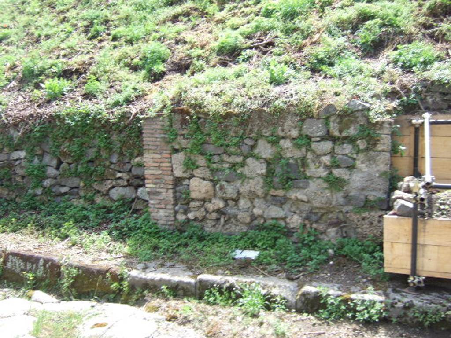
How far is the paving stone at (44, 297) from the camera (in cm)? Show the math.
Edge pixels: (31, 294), (58, 301)
Actual span ~ 32.5 cm
Span in the image = sqrt((58 - 31)**2 + (301 - 294)**2) = 28 px
Focal length ~ 460 px
Distance from the camera = focal length * actual span / span in the image = 460 * 32.5 / 28 = 533.9 cm
